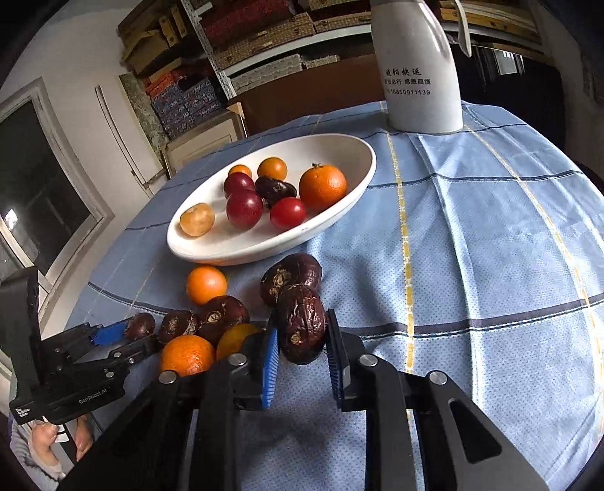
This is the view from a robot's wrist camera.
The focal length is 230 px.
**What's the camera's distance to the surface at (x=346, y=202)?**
16.9 centimetres from the camera.

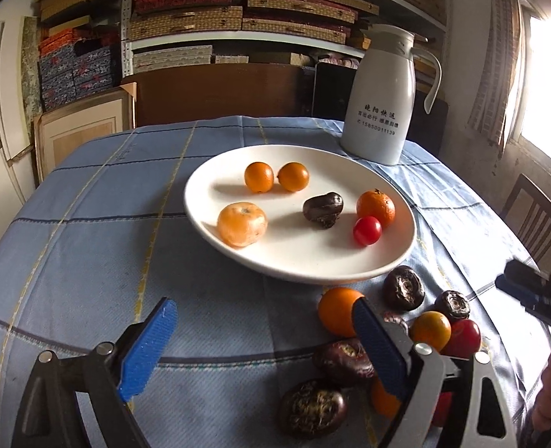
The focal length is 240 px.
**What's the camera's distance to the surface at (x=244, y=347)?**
14.9 centimetres from the camera.

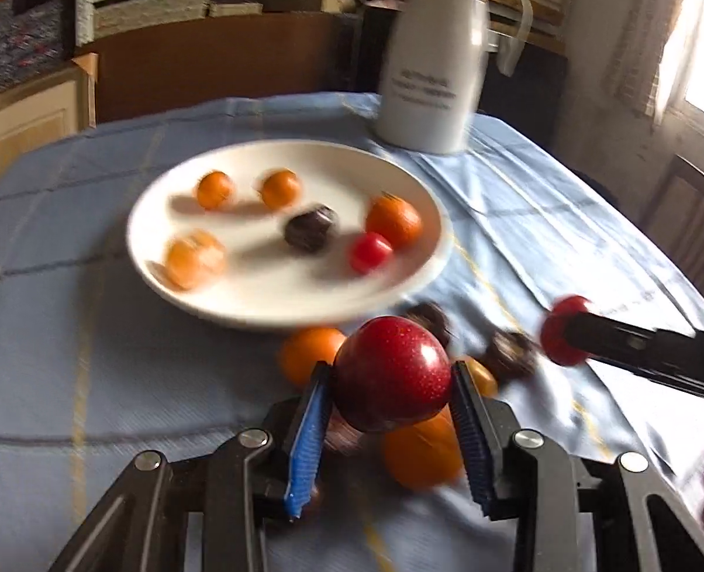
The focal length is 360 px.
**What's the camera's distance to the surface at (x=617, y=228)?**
37.3 centimetres from the camera.

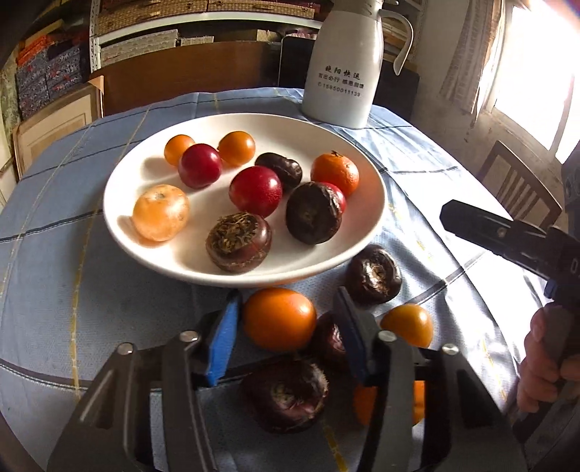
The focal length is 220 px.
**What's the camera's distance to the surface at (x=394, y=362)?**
6.0 centimetres from the camera.

